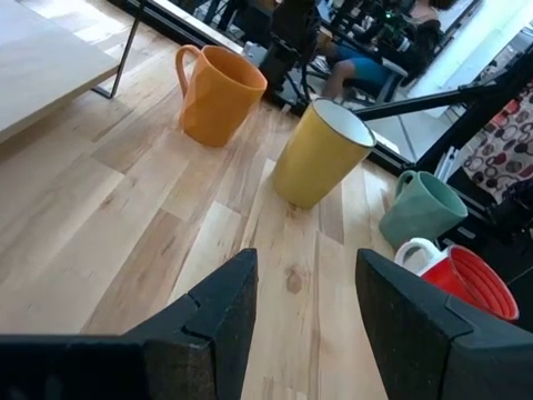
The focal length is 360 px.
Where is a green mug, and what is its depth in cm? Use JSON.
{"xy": [428, 210], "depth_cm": 48.7}
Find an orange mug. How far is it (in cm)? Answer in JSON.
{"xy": [225, 89], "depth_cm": 40.9}
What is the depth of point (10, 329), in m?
0.215
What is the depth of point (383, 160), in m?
0.742
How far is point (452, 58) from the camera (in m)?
4.208
